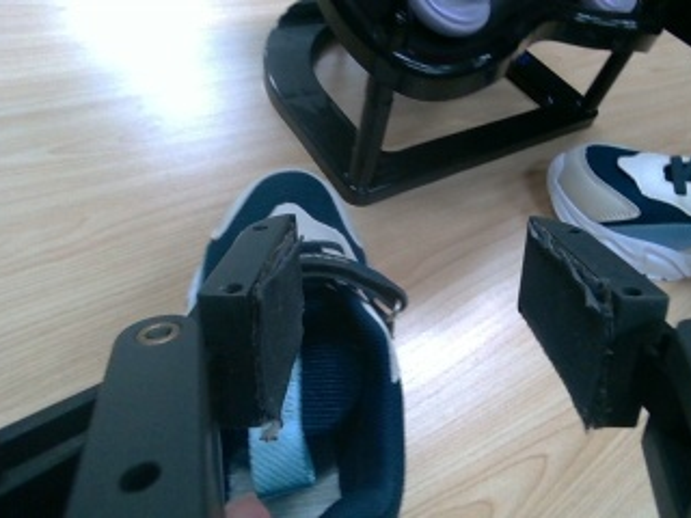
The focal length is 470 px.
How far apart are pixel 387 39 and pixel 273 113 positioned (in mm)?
145

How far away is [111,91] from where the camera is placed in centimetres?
34.1

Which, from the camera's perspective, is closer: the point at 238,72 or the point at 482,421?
the point at 482,421

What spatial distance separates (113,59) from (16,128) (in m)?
0.093

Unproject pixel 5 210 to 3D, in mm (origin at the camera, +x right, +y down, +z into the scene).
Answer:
(-186, -27, 271)

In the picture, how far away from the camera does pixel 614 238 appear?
0.299 metres

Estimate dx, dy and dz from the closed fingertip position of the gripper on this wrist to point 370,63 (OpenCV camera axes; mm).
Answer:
(0, -95, 130)

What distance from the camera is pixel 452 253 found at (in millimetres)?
299

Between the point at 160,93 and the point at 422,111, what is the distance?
200 mm

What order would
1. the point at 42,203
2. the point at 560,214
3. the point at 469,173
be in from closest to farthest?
the point at 42,203, the point at 560,214, the point at 469,173

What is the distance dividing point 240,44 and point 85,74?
12.1cm

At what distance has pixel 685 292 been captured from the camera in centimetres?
30.8

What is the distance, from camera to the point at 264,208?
0.238 metres

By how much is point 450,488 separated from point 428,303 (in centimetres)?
10.1

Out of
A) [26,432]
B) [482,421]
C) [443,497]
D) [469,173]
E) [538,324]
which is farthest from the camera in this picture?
[469,173]

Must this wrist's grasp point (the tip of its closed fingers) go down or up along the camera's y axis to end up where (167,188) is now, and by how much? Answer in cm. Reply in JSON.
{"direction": "up", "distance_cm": 3.8}

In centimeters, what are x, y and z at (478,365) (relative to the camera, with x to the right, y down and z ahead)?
(7.4, 5.9, 25.4)

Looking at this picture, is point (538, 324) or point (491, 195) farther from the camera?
point (491, 195)

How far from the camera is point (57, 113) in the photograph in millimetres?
322

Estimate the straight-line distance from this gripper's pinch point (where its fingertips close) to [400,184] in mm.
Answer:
216

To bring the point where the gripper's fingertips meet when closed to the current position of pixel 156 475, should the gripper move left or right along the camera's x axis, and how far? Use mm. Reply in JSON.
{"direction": "left", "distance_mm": 34}

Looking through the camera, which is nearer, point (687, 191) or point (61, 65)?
point (687, 191)

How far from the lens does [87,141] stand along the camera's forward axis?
0.311 meters

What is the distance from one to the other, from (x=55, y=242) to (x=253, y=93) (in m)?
0.177

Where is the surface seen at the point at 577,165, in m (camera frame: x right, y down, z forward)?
(0.156, -0.063, 0.303)

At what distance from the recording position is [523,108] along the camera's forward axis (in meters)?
0.412

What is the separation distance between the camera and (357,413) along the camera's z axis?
16.9cm
